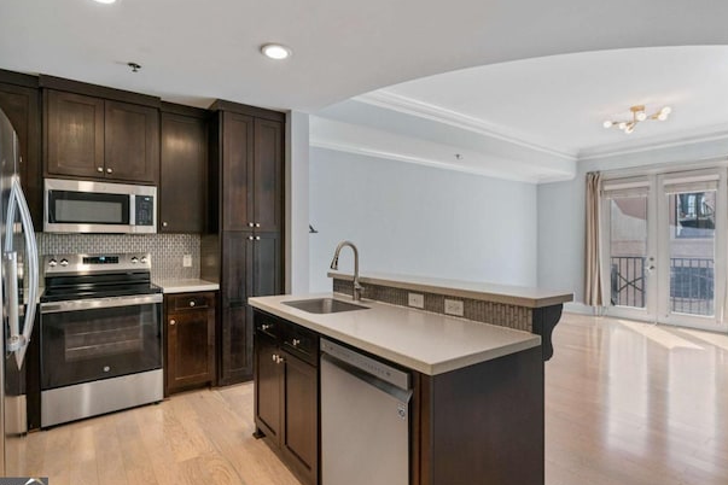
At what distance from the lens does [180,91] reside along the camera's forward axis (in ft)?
10.4

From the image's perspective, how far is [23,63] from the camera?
8.57ft

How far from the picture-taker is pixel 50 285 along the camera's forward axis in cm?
289

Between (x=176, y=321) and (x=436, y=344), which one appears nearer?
(x=436, y=344)

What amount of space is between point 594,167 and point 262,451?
6.76 meters

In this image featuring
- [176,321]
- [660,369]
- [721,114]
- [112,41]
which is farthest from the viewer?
[721,114]

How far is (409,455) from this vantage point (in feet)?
4.76

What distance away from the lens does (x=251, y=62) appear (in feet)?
8.75

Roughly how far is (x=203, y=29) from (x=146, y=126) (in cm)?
137

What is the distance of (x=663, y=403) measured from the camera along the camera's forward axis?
125 inches

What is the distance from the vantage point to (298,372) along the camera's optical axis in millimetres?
2092

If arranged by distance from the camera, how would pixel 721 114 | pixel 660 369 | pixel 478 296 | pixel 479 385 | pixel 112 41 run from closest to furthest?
1. pixel 479 385
2. pixel 478 296
3. pixel 112 41
4. pixel 660 369
5. pixel 721 114

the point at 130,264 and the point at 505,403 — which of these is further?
the point at 130,264

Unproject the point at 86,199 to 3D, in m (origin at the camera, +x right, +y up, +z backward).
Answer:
(-2.09, 0.32, -2.98)

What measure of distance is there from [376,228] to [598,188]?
3977 mm

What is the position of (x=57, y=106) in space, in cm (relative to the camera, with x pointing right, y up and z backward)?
(-223, 99, -288)

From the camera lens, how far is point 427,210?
20.1 feet

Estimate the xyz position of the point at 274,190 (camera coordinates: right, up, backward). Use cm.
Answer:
(-84, 49, -375)

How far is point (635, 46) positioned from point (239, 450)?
3363 mm

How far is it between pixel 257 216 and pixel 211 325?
3.39 ft

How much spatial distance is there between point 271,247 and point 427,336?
7.78 feet

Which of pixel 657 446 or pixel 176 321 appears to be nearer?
pixel 657 446

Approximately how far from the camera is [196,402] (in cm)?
318
